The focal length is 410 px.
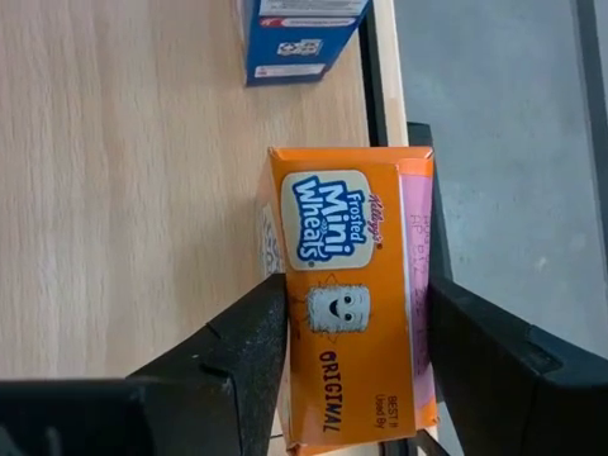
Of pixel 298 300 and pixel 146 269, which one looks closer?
pixel 298 300

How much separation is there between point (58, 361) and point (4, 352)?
23 mm

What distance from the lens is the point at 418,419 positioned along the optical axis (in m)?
0.094

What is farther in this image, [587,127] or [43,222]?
[587,127]

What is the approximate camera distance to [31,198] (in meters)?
0.198

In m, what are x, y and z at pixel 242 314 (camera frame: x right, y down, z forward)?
(-0.012, 0.017, 0.080)

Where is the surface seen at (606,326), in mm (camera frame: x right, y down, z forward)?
(979, 319, 1272)

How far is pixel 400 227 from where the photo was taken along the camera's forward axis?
9.5 centimetres

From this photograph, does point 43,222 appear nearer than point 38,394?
No

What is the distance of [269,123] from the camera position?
21.8 centimetres

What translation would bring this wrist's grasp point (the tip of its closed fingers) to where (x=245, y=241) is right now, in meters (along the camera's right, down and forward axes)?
(-0.046, -0.011, 0.106)

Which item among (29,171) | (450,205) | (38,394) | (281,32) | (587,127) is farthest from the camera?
(587,127)

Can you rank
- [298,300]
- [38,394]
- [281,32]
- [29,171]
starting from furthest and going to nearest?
[29,171]
[281,32]
[298,300]
[38,394]

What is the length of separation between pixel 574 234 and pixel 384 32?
130.5cm

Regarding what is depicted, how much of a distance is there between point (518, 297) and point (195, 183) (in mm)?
1246

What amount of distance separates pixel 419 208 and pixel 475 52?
131.5cm

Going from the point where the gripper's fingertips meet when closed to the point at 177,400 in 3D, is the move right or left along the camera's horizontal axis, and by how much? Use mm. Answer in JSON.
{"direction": "left", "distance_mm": 30}

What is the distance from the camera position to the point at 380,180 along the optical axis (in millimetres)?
96

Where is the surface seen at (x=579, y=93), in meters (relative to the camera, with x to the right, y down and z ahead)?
(0.894, -0.437, 1.271)

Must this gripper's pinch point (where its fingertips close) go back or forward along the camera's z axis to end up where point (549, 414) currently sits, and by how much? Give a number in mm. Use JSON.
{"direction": "back", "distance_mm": 54}

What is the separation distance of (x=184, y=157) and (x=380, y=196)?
142 millimetres

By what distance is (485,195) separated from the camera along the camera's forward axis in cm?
119.4

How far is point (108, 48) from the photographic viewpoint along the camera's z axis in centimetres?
20.5

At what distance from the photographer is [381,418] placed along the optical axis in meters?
0.093

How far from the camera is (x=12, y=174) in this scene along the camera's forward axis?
0.197 meters

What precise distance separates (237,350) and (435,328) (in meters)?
0.049

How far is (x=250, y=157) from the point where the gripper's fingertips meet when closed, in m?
0.128
